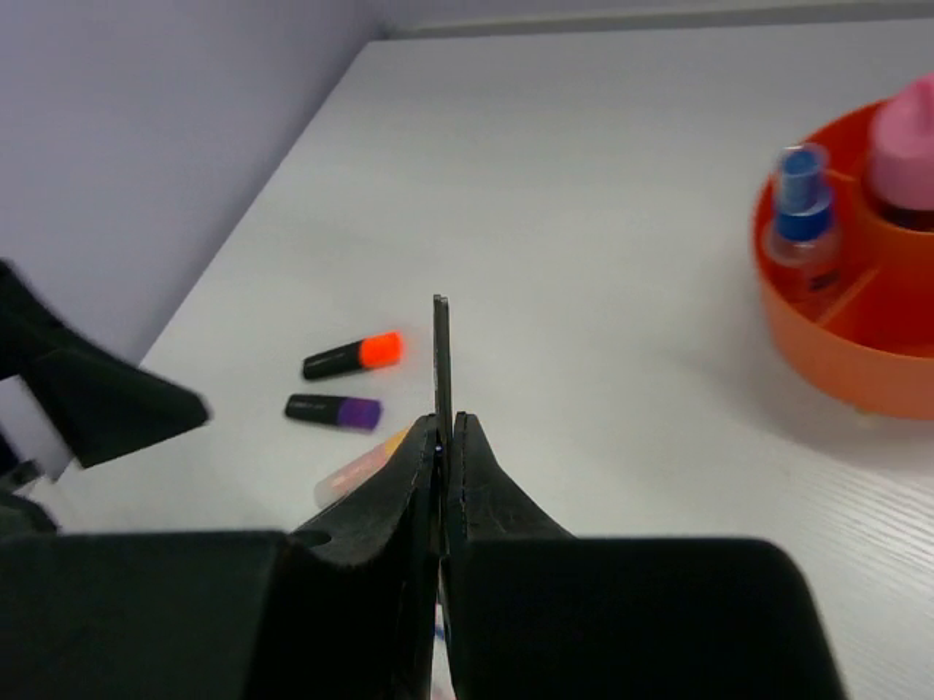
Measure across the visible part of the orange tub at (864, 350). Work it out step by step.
Actual size ≈ 14.4 cm
Opposite edges: (843, 117), (843, 400)
Size in pixels = 400 - 117 = 283 px
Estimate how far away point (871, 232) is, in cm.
23.8
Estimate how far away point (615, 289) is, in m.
0.420
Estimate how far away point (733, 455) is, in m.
0.331
